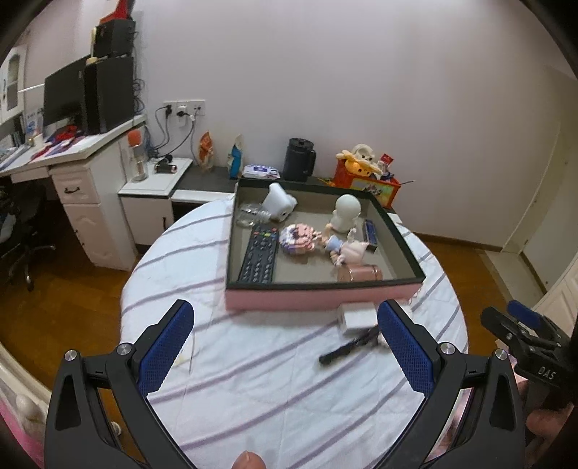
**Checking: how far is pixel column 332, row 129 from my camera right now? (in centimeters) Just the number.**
109.7

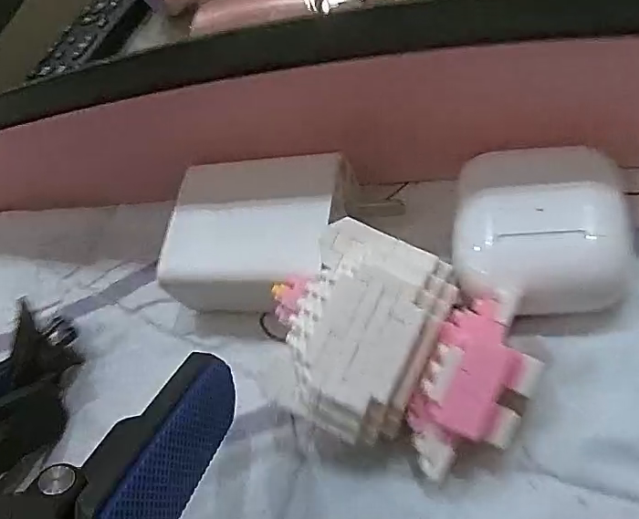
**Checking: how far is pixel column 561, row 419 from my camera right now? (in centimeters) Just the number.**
11.1

